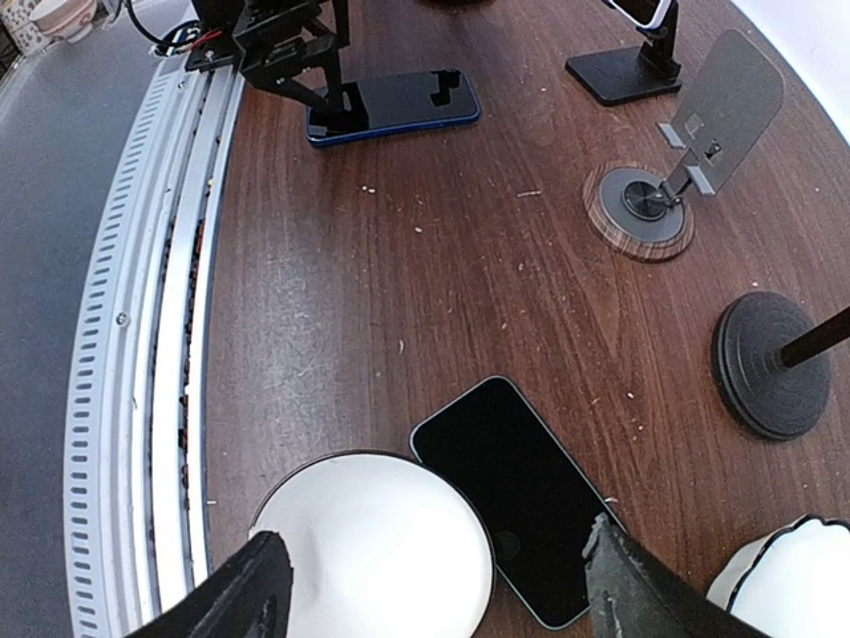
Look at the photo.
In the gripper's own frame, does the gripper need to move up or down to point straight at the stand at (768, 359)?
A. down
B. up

A

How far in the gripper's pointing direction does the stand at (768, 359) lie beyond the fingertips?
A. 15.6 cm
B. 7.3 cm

A

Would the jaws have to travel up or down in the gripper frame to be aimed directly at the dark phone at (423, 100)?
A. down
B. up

B

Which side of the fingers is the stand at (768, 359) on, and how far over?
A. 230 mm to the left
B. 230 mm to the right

B

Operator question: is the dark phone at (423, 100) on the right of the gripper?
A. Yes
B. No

B

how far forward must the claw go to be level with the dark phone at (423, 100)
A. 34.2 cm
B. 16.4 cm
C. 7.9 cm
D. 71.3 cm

A

